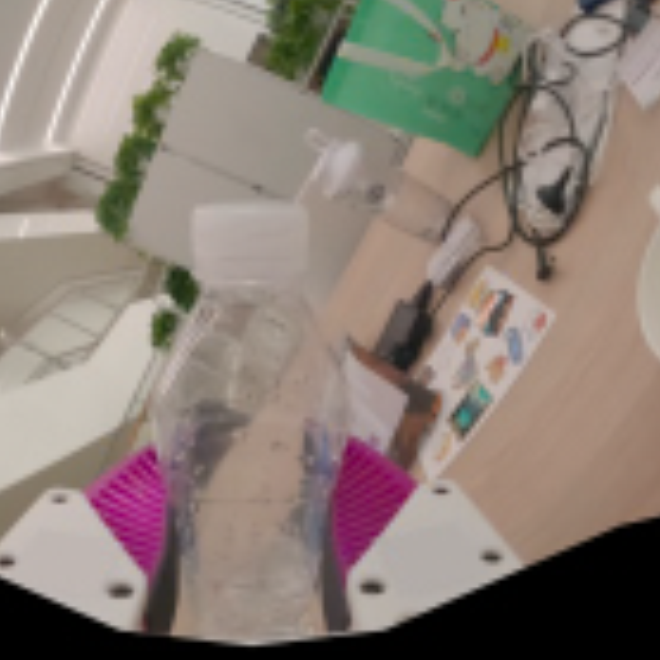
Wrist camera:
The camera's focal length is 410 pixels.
Estimate depth: the green box near (424,16). Reply in plain English. Answer: Around 42cm.
I'm trying to figure out if pixel (7,273) or pixel (54,144) is closer to the camera. Which? Reply in plain English. Answer: Pretty sure it's pixel (7,273).
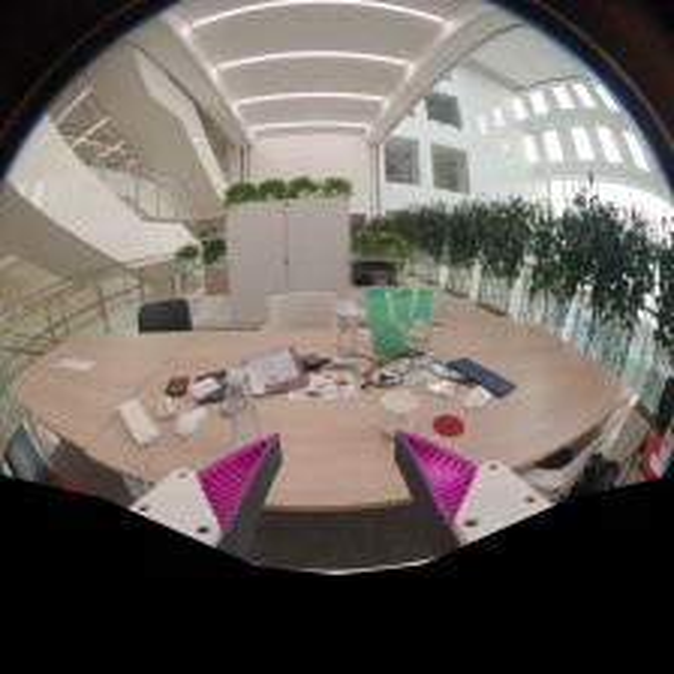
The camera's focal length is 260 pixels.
Estimate depth: the green bag near (401,311). Reply in plain English. Answer: Around 100cm.
I'm trying to figure out if pixel (449,263) or pixel (191,338) is closer to the camera. Which? Reply in plain English. Answer: Pretty sure it's pixel (191,338).
